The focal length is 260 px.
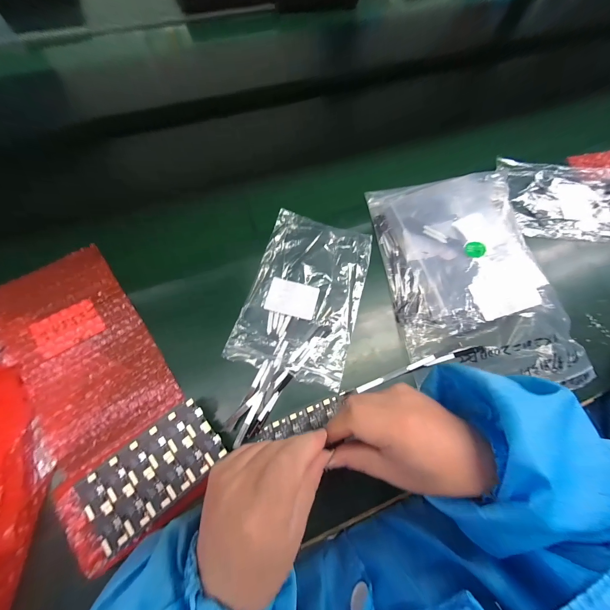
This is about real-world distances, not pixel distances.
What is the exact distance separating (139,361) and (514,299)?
47.6 cm

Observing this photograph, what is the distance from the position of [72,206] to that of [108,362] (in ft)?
2.754

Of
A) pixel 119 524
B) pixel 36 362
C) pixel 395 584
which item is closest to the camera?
pixel 395 584

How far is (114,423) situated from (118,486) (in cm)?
6.7

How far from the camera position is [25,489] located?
27.5 centimetres

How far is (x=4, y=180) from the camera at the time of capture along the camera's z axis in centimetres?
71.0

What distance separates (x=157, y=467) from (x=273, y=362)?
0.163 metres

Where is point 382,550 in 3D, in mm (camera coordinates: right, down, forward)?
(69, 218, 231)

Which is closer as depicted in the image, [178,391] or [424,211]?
[178,391]

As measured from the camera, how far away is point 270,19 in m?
0.675

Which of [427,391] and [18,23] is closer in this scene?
[427,391]

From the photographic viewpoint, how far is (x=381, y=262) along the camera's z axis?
398 mm

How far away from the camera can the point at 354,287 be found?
0.379m

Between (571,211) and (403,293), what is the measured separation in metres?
0.359

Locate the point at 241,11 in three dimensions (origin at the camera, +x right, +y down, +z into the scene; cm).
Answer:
(-16.2, -74.8, 66.1)

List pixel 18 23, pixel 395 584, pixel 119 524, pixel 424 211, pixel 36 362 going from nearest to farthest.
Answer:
pixel 395 584
pixel 119 524
pixel 36 362
pixel 424 211
pixel 18 23

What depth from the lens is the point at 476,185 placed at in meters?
0.405

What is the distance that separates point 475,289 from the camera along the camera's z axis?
1.110 ft

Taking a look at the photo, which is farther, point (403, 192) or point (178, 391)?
point (403, 192)

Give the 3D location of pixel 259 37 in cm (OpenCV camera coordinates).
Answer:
(-12.4, -72.5, 70.3)

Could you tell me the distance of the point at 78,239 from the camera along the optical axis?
88.2 cm

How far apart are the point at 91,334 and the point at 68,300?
0.196 feet

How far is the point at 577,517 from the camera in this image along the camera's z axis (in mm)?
144
